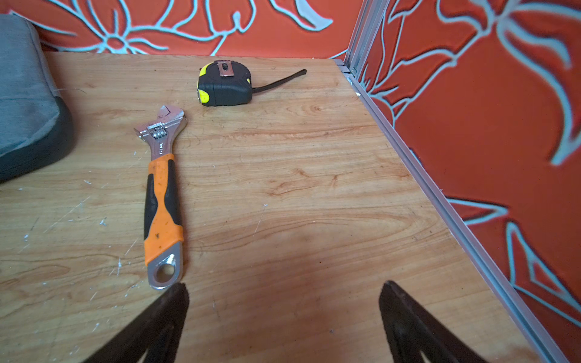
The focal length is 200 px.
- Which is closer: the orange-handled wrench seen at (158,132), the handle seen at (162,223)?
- The handle.
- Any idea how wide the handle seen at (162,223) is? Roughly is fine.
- Somewhere near 29 mm.
